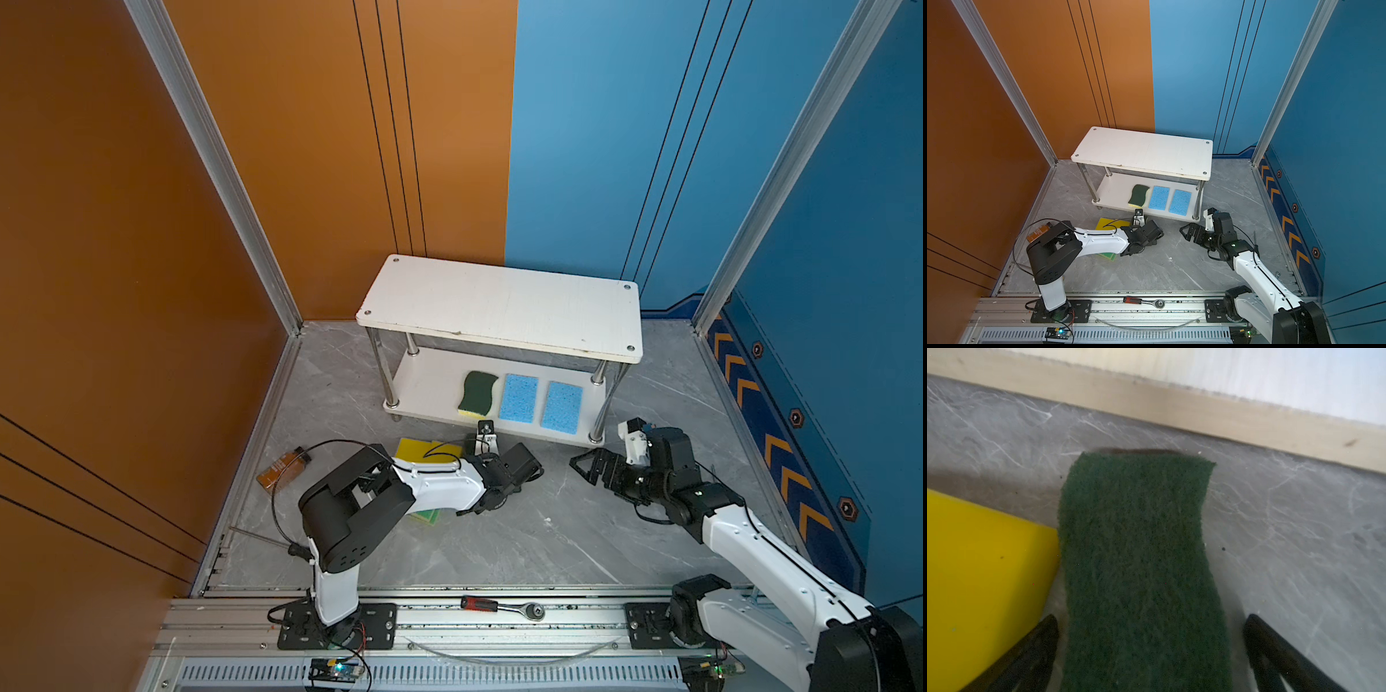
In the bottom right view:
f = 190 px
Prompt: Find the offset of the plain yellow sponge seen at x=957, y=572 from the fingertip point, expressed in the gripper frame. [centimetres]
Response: Left: 7.8 cm, up: 3.4 cm, back: 0.0 cm.

